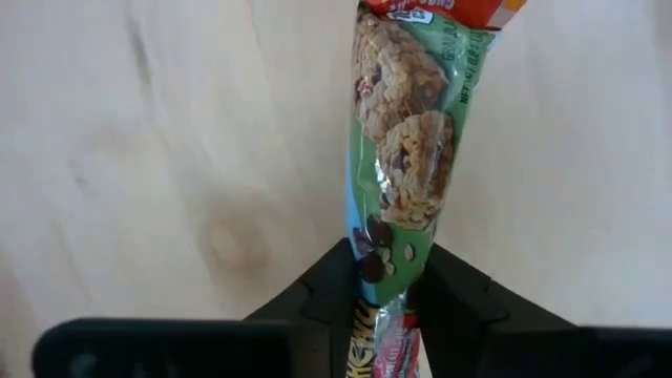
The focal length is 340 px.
<question>Who's closer to the camera, point (446,147) or point (617,63)?</question>
<answer>Going with point (446,147).</answer>
<question>Let me know the depth of the granola bar @ (404,158). No need to be exact.</question>
<answer>About 7 centimeters.</answer>
<question>how far is it point (617,63) to the granola bar @ (404,158)
No need to be exact.</question>
<answer>Estimated: 12 centimeters.</answer>
<question>Let me know the depth of point (14,208). No need to be exact.</question>
<answer>The camera is 13 centimeters from point (14,208).</answer>
<question>Distance from point (446,147) to point (190,215)? No need to be exact.</question>
<answer>Estimated: 10 centimeters.</answer>
<question>Find the distance between point (406,38) and point (403,352). No need to be exact.</question>
<answer>Just about 8 centimeters.</answer>
<question>What distance separates point (406,38) from the camera? No need to be exact.</question>
<answer>Estimated at 7 centimeters.</answer>
<question>Which one is less deep in the scene, point (403,352) or point (190,215)?</question>
<answer>Point (403,352) is nearer.</answer>
